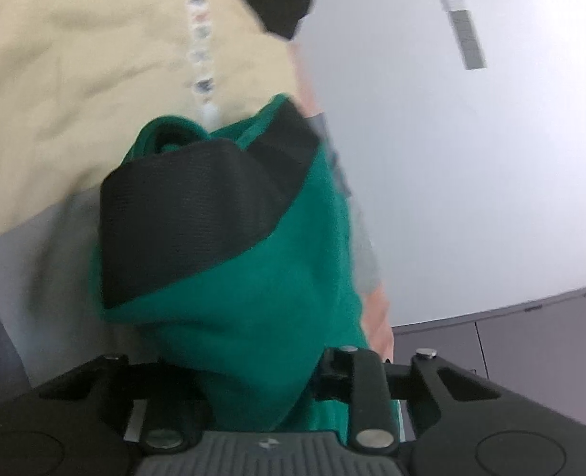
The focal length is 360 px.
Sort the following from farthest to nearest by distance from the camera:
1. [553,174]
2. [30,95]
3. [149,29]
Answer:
1. [553,174]
2. [149,29]
3. [30,95]

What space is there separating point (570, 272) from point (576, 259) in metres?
0.086

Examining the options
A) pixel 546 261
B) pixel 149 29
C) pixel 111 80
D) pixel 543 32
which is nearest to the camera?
pixel 111 80

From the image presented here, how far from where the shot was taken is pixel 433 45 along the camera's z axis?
4.174 ft

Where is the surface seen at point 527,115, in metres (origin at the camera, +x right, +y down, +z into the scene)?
(1.069, -0.558, 1.294)

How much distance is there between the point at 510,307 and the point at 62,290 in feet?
6.915

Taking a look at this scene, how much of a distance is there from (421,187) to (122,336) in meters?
1.604

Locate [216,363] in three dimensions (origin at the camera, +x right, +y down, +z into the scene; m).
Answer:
(-0.019, 0.032, 0.084)

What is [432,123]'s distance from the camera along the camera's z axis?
4.697ft

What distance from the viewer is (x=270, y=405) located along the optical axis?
0.295ft

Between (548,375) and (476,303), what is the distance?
0.601 metres

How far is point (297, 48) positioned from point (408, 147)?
1090mm

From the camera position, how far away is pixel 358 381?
8.2cm

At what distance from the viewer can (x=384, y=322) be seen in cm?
66.5

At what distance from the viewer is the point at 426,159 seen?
1.512 meters

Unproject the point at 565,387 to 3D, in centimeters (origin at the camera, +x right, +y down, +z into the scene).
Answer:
(127.0, 67.2, 117.5)

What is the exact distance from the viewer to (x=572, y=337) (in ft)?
4.480

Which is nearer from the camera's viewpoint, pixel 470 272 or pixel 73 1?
pixel 73 1

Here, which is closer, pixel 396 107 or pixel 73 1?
pixel 73 1

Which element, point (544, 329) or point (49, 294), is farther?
point (544, 329)

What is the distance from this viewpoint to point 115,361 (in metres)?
0.087

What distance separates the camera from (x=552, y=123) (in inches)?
50.02

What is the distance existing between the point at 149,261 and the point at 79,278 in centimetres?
8.9
